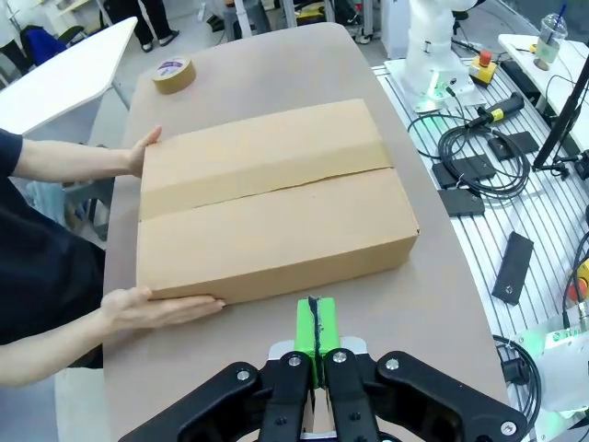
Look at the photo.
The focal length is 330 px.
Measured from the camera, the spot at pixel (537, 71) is 75.1 centimetres away.
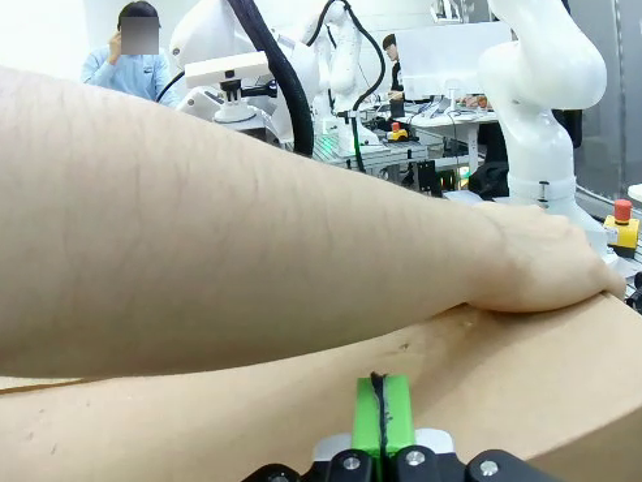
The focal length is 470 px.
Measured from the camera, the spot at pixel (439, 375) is 18.5 centimetres away.
